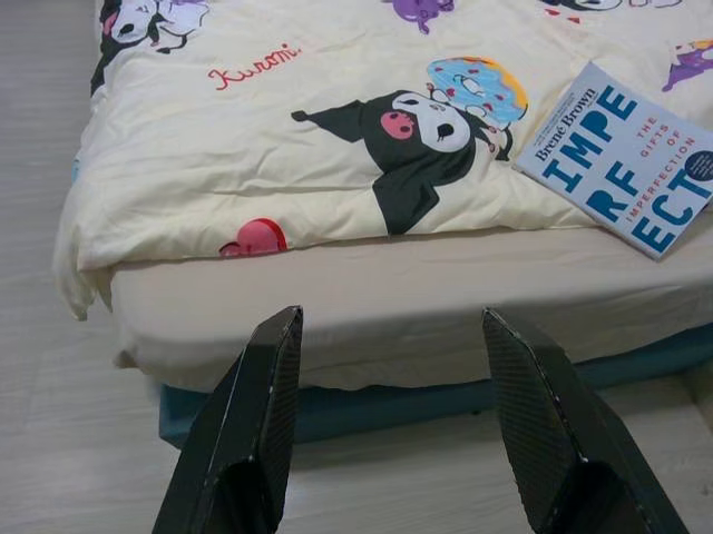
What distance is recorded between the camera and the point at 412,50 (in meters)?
0.608

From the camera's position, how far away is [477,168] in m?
0.513

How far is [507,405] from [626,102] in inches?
21.33

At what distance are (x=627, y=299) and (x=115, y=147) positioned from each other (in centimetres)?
58.0

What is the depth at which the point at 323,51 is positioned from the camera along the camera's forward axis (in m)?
0.592

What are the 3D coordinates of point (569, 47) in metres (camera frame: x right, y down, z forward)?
(0.295, -0.303, 0.630)

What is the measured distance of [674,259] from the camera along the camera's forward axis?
1.687 ft

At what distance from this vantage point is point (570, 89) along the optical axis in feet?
1.710

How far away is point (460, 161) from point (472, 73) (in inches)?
6.06

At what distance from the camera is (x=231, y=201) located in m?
0.469

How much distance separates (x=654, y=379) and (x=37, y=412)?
1.090m

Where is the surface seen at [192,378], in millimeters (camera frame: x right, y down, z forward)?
(-172, 119, 478)

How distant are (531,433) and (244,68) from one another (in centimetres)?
57.2

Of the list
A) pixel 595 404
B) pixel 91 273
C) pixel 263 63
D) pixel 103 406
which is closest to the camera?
pixel 595 404

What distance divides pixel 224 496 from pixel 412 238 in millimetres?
436

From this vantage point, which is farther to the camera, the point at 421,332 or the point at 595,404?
the point at 421,332

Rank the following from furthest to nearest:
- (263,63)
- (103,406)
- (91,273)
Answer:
(103,406)
(263,63)
(91,273)

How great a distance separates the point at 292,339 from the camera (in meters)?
0.096

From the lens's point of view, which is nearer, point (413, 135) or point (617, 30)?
point (413, 135)

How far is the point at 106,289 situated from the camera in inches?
19.13

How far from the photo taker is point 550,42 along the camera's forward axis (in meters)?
0.633

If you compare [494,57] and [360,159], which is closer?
[360,159]

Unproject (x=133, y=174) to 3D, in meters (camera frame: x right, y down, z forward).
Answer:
(-0.229, -0.094, 0.466)
